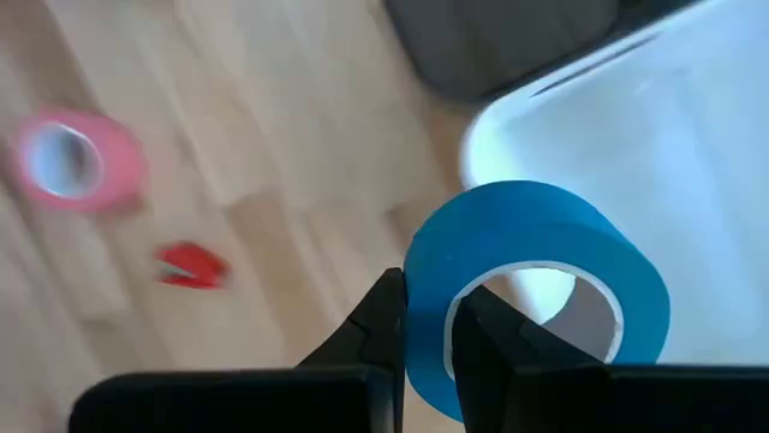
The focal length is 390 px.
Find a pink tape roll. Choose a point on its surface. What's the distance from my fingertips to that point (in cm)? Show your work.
Where the fingertips would meet: pixel (427, 283), depth ≈ 10.9 cm
Pink tape roll: pixel (81, 164), depth ≈ 23.1 cm
Ahead = object depth - fingertip depth = 23.1 - 10.9 = 12.2 cm
Right of the fingertips ≈ -19.8 cm
Down from the fingertips ≈ -5.1 cm
Straight-line distance = √(ahead² + right² + down²) = √(12.2² + (-19.8)² + (-5.1)²) = 23.8 cm
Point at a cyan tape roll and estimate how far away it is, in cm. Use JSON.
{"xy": [517, 221], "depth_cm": 8.4}
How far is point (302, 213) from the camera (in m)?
0.241
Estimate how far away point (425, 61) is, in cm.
22.4
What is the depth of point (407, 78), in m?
0.227
